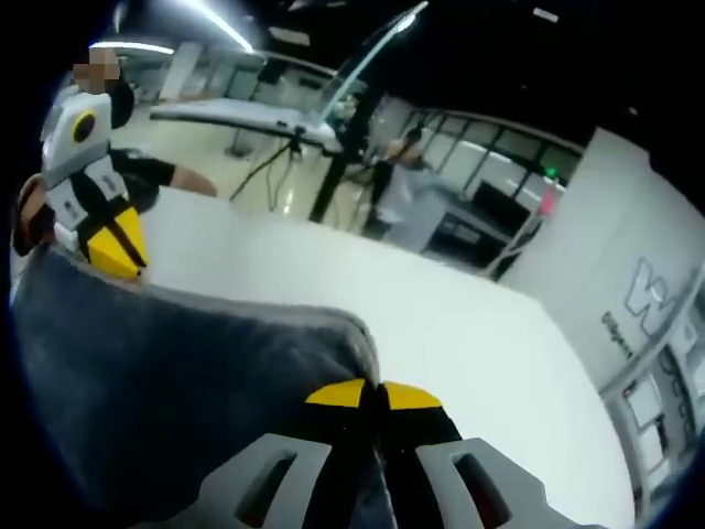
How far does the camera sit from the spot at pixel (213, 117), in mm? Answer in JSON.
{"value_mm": 179}

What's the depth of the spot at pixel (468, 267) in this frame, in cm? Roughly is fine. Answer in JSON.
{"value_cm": 220}

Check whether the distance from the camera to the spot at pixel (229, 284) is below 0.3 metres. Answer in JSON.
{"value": true}

